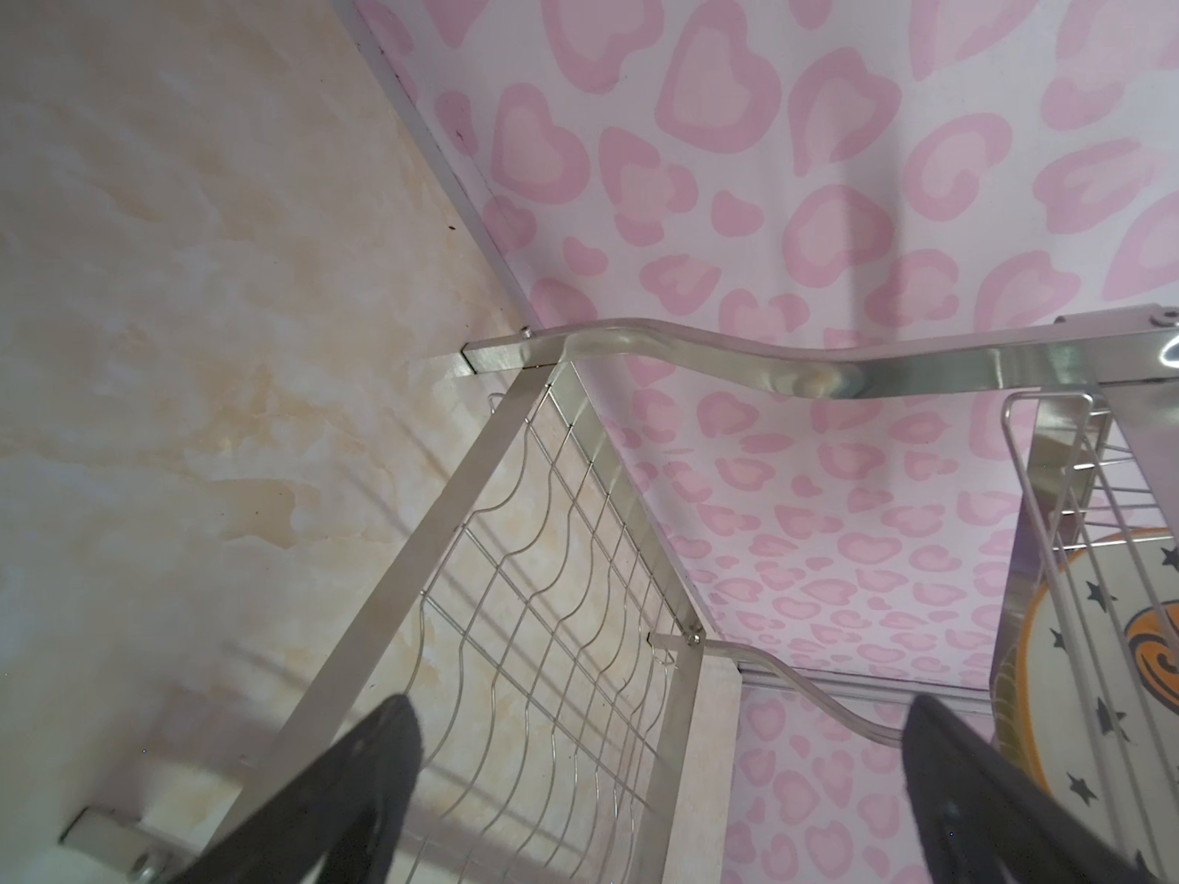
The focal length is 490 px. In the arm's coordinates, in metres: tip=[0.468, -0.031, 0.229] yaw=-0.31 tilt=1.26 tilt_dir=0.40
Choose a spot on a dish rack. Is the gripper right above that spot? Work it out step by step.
Dish rack: at (553, 667)
Where the gripper would land: (105, 643)
Offset right in the picture ≈ 0.272 m
Offset up in the picture ≈ -0.058 m
Picture right, in the arm's axes = (cos(yaw), sin(yaw)) = (cos(-0.31), sin(-0.31)) = (0.952, -0.305)
Picture up, in the arm's axes = (-sin(yaw), cos(yaw)) = (0.305, 0.952)
Move = offset right × picture right + offset up × picture up = 0.272 × (0.952, -0.305) + (-0.058) × (0.305, 0.952) = (0.241, -0.138) m
New position = tip + move = (0.468, -0.031) + (0.241, -0.138) = (0.709, -0.169) m
Distance to move = √(0.241² + (-0.138)²) = 0.278 m
Lined up (within 0.02 m)? 0.278 ≥ 0.02, so no
